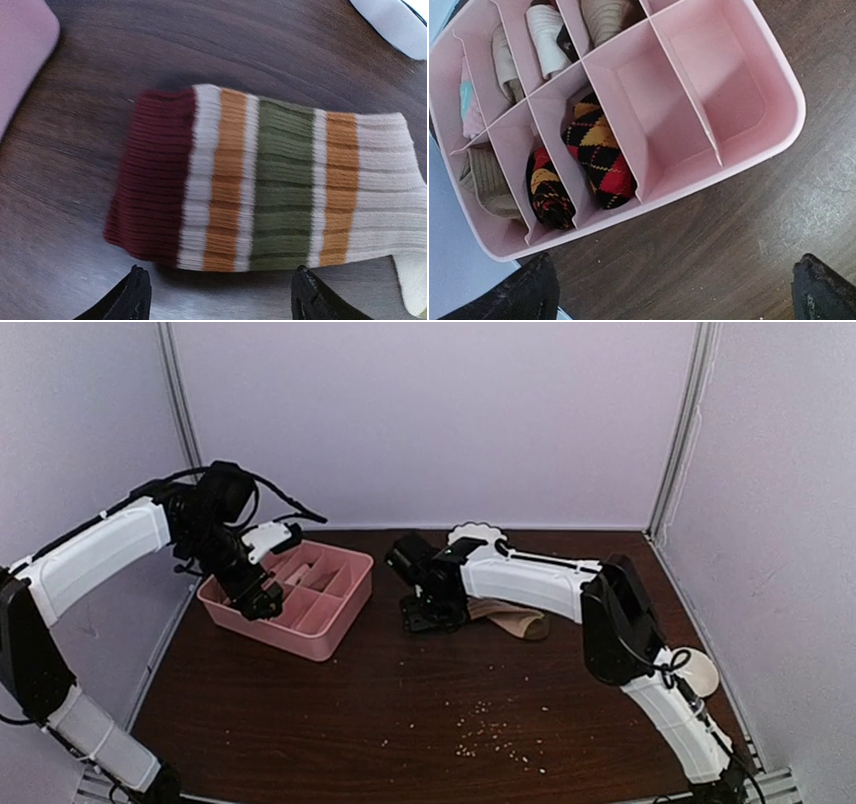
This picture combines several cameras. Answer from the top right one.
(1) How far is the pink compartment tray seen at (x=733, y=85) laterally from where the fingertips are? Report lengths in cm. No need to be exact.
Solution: 5 centimetres to the right.
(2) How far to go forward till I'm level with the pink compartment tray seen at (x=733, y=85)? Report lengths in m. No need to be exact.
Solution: 0.17 metres.
